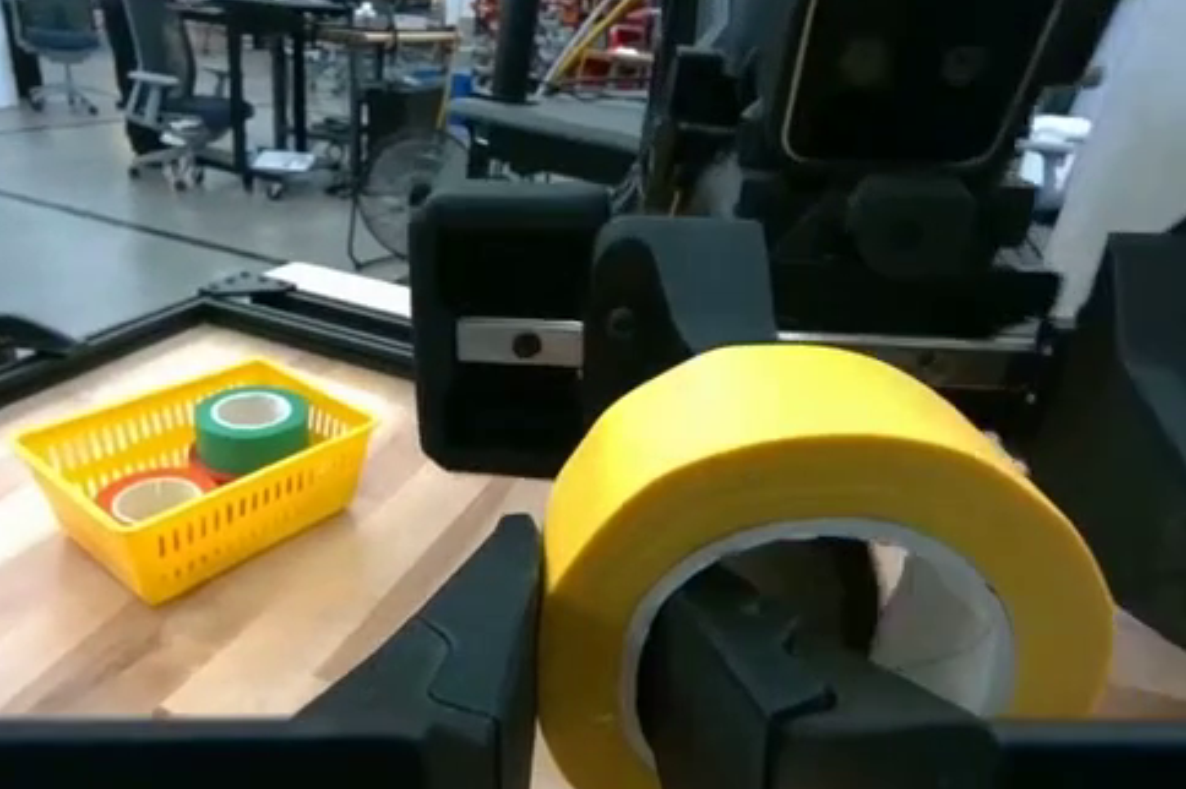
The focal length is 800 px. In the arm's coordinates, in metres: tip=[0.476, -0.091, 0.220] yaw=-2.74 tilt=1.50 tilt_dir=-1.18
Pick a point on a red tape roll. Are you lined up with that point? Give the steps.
Red tape roll: at (143, 493)
Where the gripper would land, going straight down: (585, 555)
Error right in the picture ≈ -0.176 m
Error up in the picture ≈ 0.270 m
Picture right, in the arm's axes = (cos(yaw), sin(yaw)) = (cos(-2.74), sin(-2.74)) = (-0.920, -0.391)
Picture up, in the arm's axes = (-sin(yaw), cos(yaw)) = (0.391, -0.920)
Move = error right × picture right + error up × picture up = -0.176 × (-0.920, -0.391) + 0.270 × (0.391, -0.920) = (0.267, -0.180) m
Target = tip + move = (0.476, -0.091) + (0.267, -0.180) = (0.743, -0.271) m
Distance to move = √(0.267² + (-0.180)²) = 0.322 m
Lined up (within 0.02 m)? 0.322 ≥ 0.02, so no
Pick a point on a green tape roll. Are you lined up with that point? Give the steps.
Green tape roll: at (251, 420)
Where the gripper would land, going straight down: (585, 555)
Error right in the picture ≈ -0.132 m
Error up in the picture ≈ 0.306 m
Picture right, in the arm's axes = (cos(yaw), sin(yaw)) = (cos(-2.74), sin(-2.74)) = (-0.920, -0.391)
Picture up, in the arm's axes = (-sin(yaw), cos(yaw)) = (0.391, -0.920)
Move = error right × picture right + error up × picture up = -0.132 × (-0.920, -0.391) + 0.306 × (0.391, -0.920) = (0.241, -0.230) m
Target = tip + move = (0.476, -0.091) + (0.241, -0.230) = (0.717, -0.321) m
Distance to move = √(0.241² + (-0.230)²) = 0.333 m
Lined up (within 0.02 m)? 0.333 ≥ 0.02, so no
